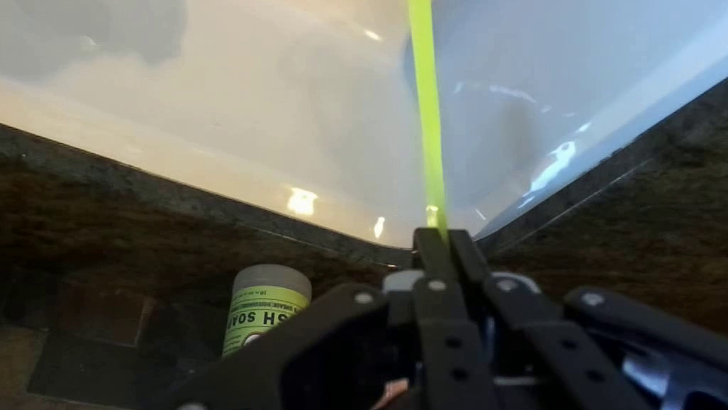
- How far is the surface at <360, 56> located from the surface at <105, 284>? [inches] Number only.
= 11.7
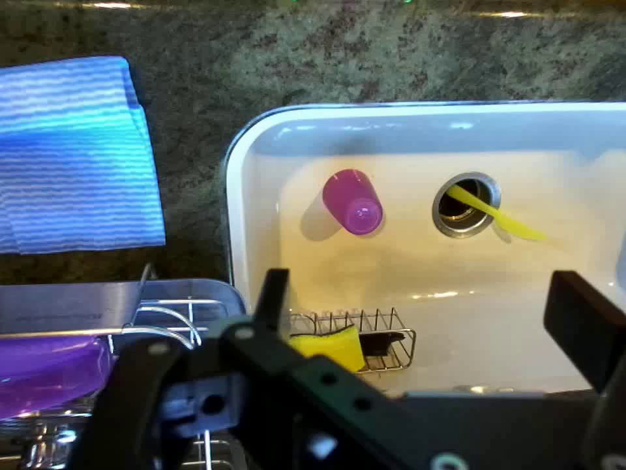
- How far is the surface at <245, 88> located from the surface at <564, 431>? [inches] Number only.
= 15.2
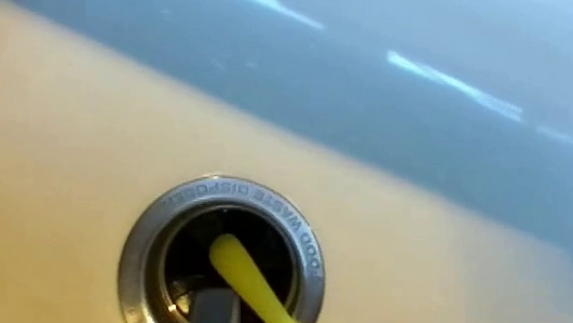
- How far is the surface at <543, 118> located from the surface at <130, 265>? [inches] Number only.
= 9.4
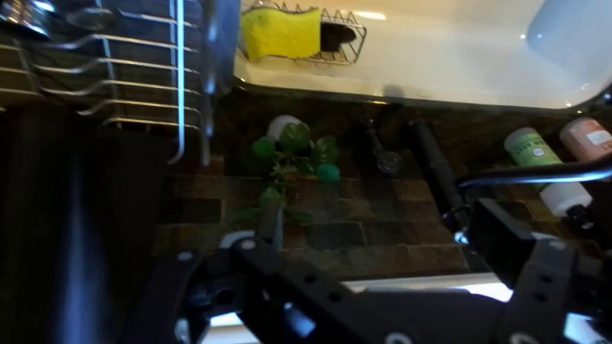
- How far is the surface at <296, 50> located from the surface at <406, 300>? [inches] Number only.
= 20.6
